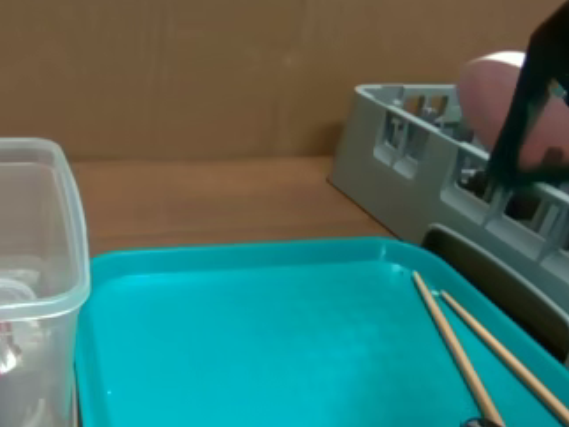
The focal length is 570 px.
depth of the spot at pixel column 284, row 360 approx. 36.6 centimeters
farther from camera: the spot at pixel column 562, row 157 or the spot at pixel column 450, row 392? the spot at pixel column 450, row 392
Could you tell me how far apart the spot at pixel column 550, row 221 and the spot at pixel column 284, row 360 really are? approx. 21.7 centimeters
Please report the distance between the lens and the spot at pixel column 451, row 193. approx. 51.4 centimeters
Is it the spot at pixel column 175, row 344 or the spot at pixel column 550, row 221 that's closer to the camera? the spot at pixel column 175, row 344
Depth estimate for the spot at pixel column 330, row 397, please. approx. 34.5 centimeters
